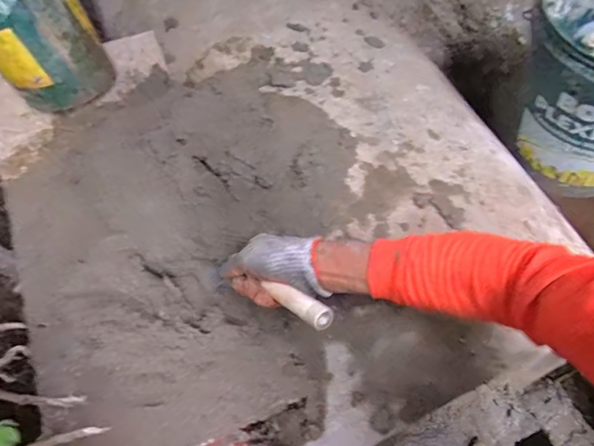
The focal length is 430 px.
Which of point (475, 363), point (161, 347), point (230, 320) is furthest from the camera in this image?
point (230, 320)

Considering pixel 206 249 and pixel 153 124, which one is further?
pixel 153 124

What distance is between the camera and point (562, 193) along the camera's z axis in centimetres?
78.7

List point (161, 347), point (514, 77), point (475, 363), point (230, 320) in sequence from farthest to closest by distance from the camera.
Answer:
1. point (514, 77)
2. point (230, 320)
3. point (161, 347)
4. point (475, 363)

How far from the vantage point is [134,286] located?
618 millimetres

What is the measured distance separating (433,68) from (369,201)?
1.407 ft

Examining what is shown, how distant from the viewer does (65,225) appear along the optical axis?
0.73 m

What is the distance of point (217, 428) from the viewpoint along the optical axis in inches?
21.75

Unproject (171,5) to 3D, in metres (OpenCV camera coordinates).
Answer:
(-0.245, -0.441, 1.010)

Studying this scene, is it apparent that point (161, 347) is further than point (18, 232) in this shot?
No

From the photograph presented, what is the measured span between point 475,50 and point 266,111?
22.46 inches

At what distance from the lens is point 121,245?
2.160 feet

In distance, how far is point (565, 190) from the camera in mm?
780

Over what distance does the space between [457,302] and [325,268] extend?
14.7 cm

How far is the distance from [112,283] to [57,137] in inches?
14.43

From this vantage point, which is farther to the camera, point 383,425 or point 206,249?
point 206,249

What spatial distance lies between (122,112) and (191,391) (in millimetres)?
499

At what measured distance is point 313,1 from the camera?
90.4 cm

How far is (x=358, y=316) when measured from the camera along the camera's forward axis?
56.0cm

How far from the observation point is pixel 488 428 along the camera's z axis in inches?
39.39

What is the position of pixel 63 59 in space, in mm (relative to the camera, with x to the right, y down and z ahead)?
(-362, -253, 801)

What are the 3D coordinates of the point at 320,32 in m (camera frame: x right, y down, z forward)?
(0.052, -0.347, 0.850)

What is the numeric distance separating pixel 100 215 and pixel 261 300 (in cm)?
32.1
